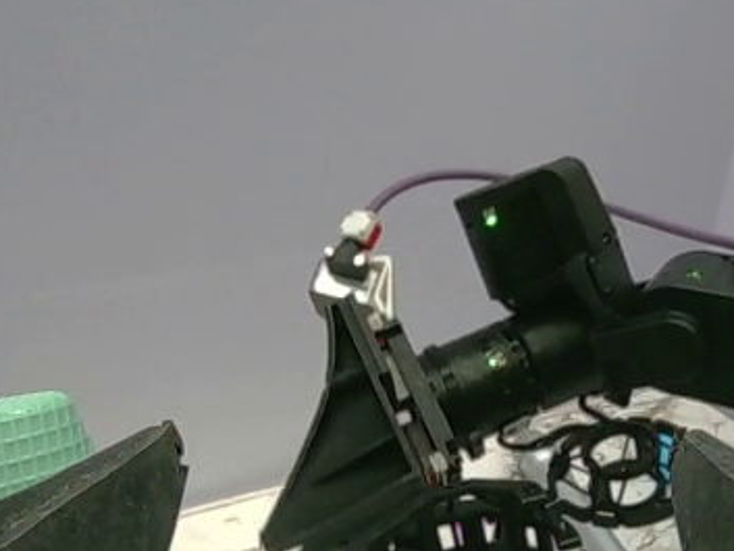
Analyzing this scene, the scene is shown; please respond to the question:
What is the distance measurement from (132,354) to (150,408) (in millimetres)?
58

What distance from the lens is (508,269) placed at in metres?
0.416

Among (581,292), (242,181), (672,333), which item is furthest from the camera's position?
(242,181)

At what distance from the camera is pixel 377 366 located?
382 mm

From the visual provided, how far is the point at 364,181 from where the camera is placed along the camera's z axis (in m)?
0.768

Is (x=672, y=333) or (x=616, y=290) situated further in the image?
(x=616, y=290)

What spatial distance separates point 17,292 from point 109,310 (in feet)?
0.231

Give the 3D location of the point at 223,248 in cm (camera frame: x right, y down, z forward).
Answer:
(-12.3, -2.2, 72.9)

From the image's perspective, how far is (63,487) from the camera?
11.5 cm

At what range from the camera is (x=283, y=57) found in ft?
2.279

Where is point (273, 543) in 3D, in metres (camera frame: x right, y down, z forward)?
(-0.042, 0.122, 0.368)

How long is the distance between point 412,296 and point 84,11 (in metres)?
0.389

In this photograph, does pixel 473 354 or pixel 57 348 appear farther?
pixel 57 348

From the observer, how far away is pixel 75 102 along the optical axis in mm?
639

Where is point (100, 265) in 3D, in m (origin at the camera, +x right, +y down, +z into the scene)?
(-0.213, -0.007, 0.688)

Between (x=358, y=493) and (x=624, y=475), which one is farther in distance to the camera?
(x=624, y=475)

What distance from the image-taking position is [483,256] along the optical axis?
1.389 ft

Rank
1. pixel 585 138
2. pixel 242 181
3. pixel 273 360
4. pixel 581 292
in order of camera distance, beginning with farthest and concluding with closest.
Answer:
pixel 585 138 > pixel 273 360 > pixel 242 181 > pixel 581 292

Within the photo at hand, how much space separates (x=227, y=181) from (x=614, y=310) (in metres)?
0.409

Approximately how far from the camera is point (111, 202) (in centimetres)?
67.5

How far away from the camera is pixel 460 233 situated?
836 millimetres

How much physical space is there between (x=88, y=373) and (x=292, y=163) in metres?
0.250

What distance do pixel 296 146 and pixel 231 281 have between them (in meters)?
0.132
